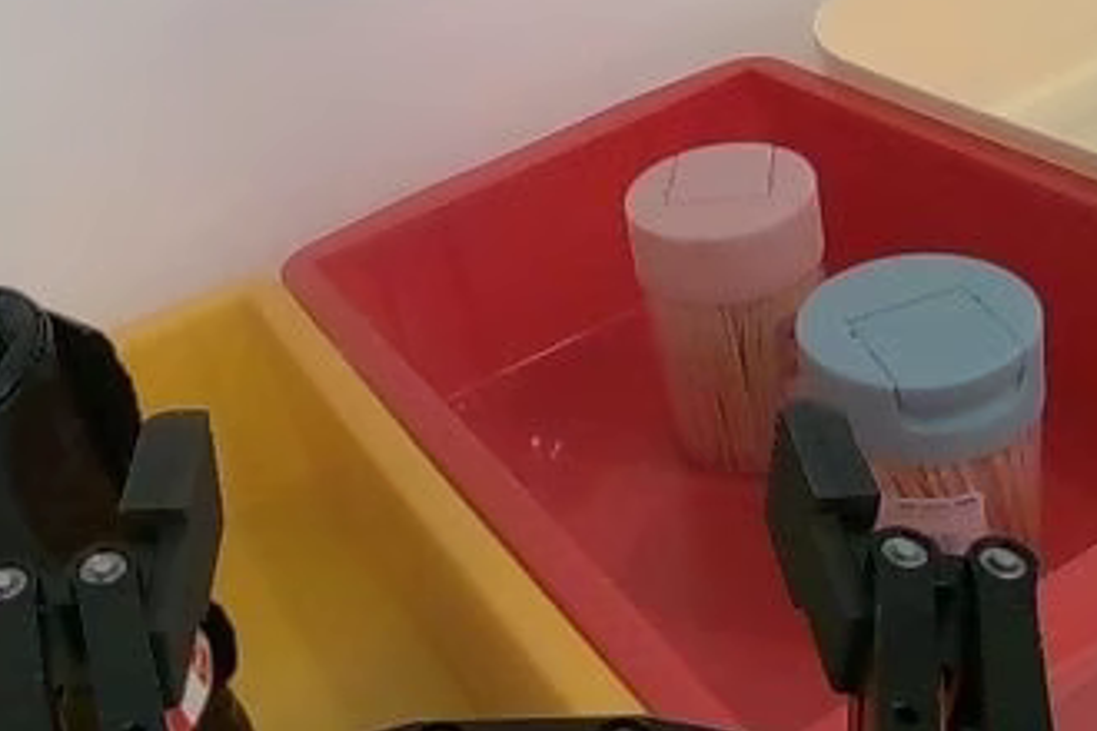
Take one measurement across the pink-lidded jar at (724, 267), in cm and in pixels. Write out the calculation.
Actual size ≈ 8.6 cm
Opposite edges: (724, 144), (724, 466)
Size in the image = 466 - 144 = 322 px
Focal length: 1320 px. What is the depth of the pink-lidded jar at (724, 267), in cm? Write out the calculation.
Depth = focal length · actual size / size in the image = 1320 · 8.6 / 322 = 35.3 cm
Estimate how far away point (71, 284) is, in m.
0.406
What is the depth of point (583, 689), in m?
0.217
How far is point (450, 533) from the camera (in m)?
0.257
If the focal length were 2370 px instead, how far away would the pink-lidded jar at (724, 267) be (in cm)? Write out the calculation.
Depth = focal length · actual size / size in the image = 2370 · 8.6 / 322 = 63.3 cm
